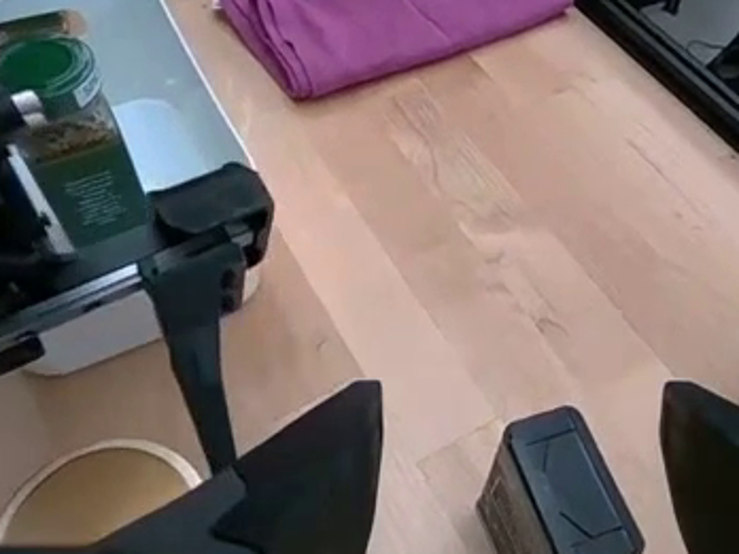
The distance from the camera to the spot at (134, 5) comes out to 41.0 cm.
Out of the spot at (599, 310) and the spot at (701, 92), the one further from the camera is the spot at (701, 92).
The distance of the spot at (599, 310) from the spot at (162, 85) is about 30.1 cm.
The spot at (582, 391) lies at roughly 33.9 cm from the camera.
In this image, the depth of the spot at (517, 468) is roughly 23.7 cm.
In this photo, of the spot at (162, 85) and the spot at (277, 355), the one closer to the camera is the spot at (277, 355).
